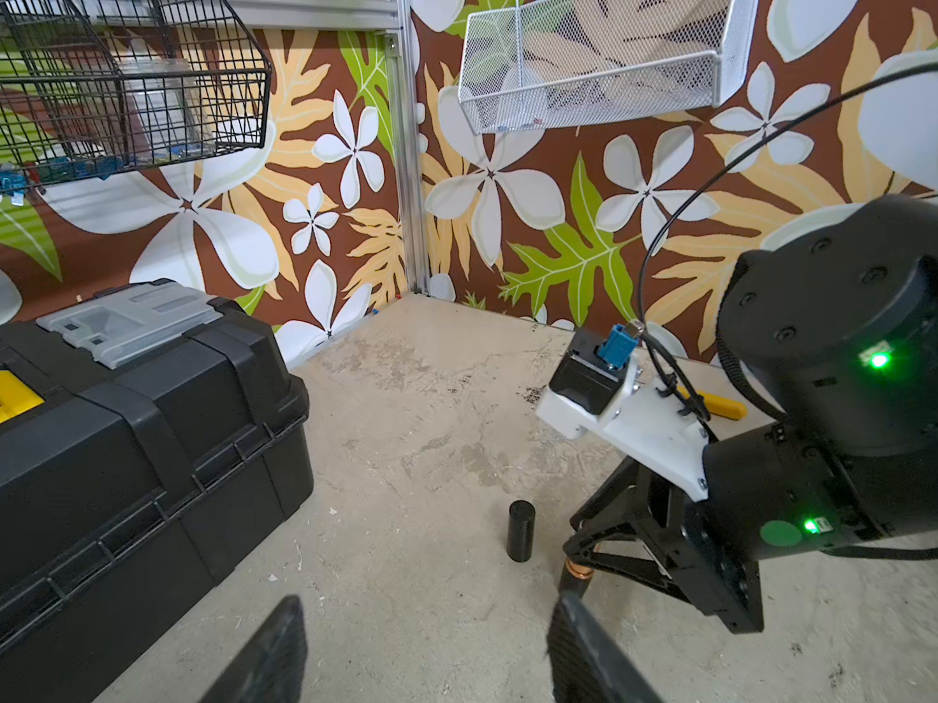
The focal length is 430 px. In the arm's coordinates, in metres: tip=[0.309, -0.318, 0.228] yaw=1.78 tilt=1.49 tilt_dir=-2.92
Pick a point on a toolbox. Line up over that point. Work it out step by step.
Toolbox: pixel (57, 431)
Going straight down, the gripper lands: below the picture
Error right in the picture: about -0.209 m
Error up in the picture: about 0.129 m
Picture right, in the arm's axes = (cos(yaw), sin(yaw)) = (cos(1.78), sin(1.78)) = (-0.208, 0.978)
Picture up, in the arm's axes = (-sin(yaw), cos(yaw)) = (-0.978, -0.208)
Move = error right * picture right + error up * picture up = -0.209 * (-0.208, 0.978) + 0.129 * (-0.978, -0.208) = (-0.083, -0.231) m
Goal = tip + move = (0.309, -0.318) + (-0.083, -0.231) = (0.226, -0.549) m
Length of the move = sqrt((-0.083)^2 + (-0.231)^2) = 0.245 m
Already lined up (within 0.02 m)? 0.245 >= 0.02, so no
